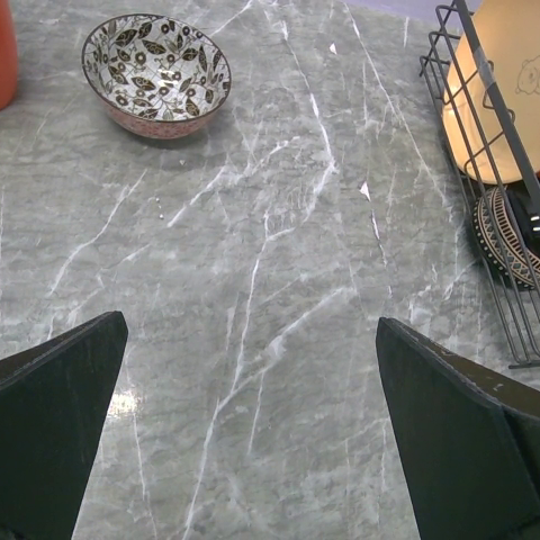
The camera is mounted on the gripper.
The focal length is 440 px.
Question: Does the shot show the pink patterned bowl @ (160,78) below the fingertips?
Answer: no

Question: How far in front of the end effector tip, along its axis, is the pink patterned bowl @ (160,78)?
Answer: about 31.0cm

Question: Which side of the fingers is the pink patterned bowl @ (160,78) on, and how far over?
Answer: left 9.6cm

